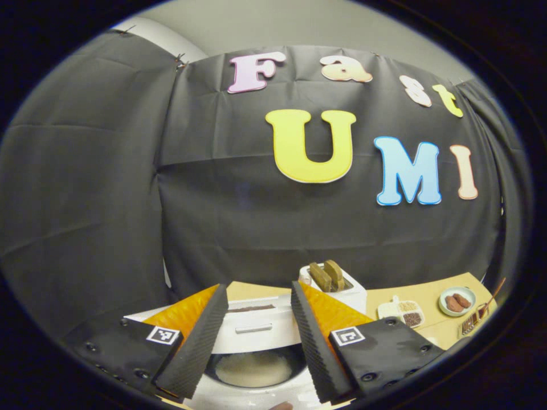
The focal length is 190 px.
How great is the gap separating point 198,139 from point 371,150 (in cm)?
79.8

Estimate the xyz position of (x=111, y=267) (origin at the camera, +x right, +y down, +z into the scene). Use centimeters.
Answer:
(-63.7, 28.1, 46.6)

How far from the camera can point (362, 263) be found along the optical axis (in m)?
0.693

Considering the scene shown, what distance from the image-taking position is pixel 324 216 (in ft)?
2.332

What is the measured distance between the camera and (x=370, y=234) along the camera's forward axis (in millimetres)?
683

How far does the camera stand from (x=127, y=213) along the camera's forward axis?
596 mm

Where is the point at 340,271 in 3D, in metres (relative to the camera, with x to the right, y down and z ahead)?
(0.196, 0.215, 0.468)

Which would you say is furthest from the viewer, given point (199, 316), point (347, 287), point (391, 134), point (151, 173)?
point (151, 173)

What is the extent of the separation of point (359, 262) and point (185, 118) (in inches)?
46.51

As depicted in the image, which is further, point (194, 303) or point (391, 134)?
point (391, 134)

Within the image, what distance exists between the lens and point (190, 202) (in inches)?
30.81

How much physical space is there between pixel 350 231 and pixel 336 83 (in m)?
0.802

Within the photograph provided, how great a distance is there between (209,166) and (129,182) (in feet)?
1.271

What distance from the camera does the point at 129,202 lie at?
60.5 cm

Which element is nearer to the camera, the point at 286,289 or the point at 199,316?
the point at 199,316

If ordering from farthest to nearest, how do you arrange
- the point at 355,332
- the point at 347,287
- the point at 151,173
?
the point at 151,173
the point at 347,287
the point at 355,332

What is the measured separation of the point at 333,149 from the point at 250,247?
0.583 m

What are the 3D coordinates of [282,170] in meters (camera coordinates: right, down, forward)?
(0.039, -0.159, 0.726)

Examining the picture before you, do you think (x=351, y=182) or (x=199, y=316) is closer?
(x=199, y=316)

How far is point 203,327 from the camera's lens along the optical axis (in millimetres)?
75

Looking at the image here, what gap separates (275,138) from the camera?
723 millimetres

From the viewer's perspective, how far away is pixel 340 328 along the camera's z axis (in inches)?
2.89

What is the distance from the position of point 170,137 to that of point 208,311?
3.305 feet
